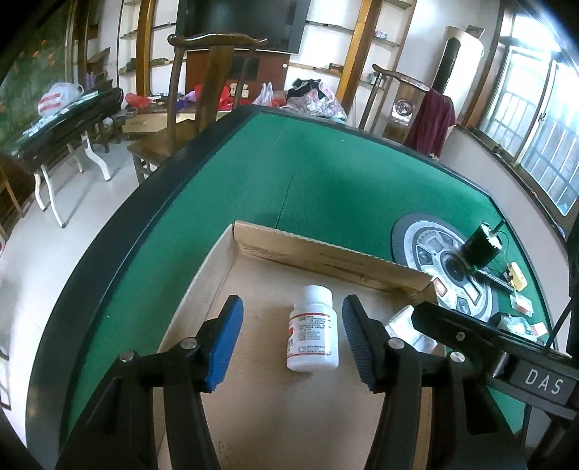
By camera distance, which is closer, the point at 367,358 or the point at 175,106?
the point at 367,358

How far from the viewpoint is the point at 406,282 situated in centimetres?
19.0

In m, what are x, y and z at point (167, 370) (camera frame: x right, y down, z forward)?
(-0.041, 0.042, 0.058)

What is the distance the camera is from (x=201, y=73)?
1525 mm

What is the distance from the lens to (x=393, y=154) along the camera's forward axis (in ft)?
1.51

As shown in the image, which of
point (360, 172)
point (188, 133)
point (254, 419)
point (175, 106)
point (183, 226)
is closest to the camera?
point (254, 419)

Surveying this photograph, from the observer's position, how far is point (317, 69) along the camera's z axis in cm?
148.1

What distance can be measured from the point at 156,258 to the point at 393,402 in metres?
0.21

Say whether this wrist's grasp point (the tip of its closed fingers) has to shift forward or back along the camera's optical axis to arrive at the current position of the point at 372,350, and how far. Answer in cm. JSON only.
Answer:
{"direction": "back", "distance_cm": 5.9}

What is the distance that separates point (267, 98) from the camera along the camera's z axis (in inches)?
56.36

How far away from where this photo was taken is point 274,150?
0.35 m

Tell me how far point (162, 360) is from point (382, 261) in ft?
0.57

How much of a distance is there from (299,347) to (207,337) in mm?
68

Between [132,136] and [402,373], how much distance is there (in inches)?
98.56

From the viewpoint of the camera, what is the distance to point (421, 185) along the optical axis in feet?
1.27

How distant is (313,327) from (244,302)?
62 mm

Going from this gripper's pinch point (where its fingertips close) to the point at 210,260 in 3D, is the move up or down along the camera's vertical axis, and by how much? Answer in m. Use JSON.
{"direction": "up", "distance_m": 0.024}

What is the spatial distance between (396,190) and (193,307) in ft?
1.16

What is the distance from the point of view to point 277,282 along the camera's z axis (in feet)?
0.62

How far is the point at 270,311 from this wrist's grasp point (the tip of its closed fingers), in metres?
0.05

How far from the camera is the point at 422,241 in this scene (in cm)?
27.0

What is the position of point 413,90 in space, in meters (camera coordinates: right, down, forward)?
(0.641, -0.811, 0.813)

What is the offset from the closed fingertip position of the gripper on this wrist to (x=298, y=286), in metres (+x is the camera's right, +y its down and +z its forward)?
(0.008, 0.000, 0.060)

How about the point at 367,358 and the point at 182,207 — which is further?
the point at 182,207

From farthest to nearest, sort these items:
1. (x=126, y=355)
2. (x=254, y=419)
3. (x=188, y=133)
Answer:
1. (x=188, y=133)
2. (x=254, y=419)
3. (x=126, y=355)

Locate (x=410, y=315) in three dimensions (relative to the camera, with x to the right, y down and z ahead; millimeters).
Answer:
(93, 54, 148)
